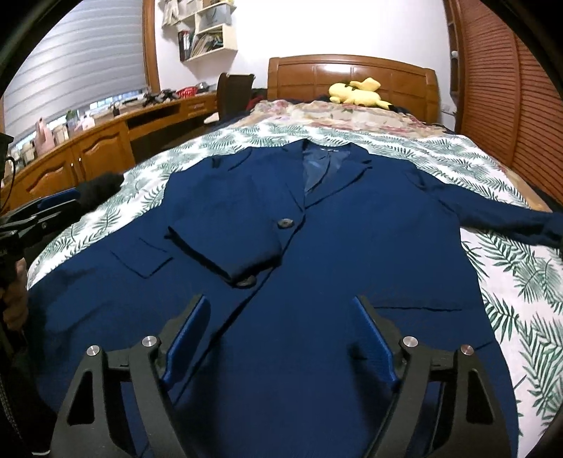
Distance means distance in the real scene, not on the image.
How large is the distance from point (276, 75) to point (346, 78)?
1.872 feet

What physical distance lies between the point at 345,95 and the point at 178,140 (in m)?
1.198

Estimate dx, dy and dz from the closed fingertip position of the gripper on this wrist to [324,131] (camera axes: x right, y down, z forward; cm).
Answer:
(16.2, -48.5, 68.3)

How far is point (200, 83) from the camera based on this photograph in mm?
1620

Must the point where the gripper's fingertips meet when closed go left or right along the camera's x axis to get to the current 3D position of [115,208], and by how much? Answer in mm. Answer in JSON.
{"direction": "left", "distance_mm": 356}

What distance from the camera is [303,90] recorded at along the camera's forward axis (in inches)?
56.71

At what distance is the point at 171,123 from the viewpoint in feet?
3.885

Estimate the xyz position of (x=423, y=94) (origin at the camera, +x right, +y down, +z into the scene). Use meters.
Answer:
(1.065, -1.124, 1.141)

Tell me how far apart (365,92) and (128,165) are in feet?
5.229

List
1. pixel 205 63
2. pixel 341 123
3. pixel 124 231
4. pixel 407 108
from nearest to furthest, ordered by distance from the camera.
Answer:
pixel 124 231
pixel 341 123
pixel 407 108
pixel 205 63

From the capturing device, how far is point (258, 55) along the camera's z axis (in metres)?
1.404

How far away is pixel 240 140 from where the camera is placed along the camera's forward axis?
733 millimetres

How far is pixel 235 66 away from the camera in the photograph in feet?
4.943

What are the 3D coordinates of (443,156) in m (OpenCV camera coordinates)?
(0.527, -0.282, 0.548)

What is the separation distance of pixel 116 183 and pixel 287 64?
1.670 m

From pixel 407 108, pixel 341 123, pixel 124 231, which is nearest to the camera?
pixel 124 231

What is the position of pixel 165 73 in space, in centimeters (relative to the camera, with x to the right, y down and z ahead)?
(-104.4, -148.2, 128.8)

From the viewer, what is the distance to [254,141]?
708 mm

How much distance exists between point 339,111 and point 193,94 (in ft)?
3.943

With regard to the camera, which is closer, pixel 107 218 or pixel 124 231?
pixel 124 231

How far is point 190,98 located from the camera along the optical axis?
4.152 ft

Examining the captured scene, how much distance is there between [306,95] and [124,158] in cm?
137.3

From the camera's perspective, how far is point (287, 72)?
1.409m

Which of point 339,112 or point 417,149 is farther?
point 339,112

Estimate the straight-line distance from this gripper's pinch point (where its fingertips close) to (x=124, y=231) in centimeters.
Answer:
28.8
